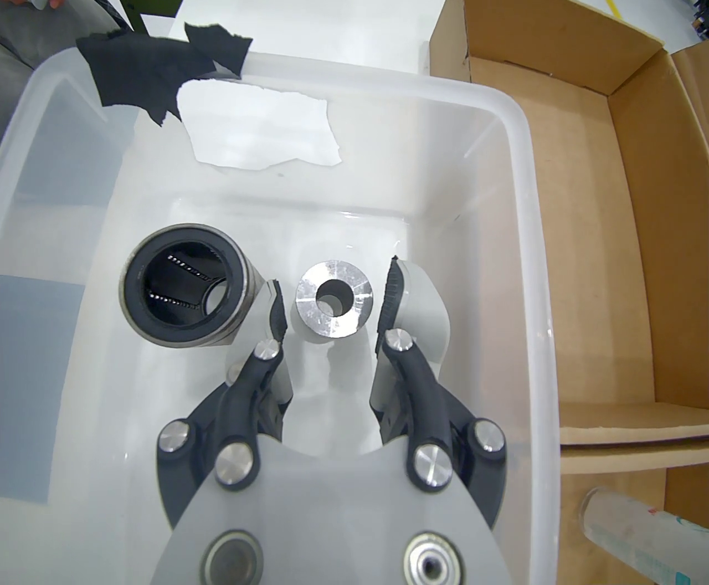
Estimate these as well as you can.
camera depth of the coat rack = not in this picture
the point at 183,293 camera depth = 140 mm
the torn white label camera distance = 128 mm
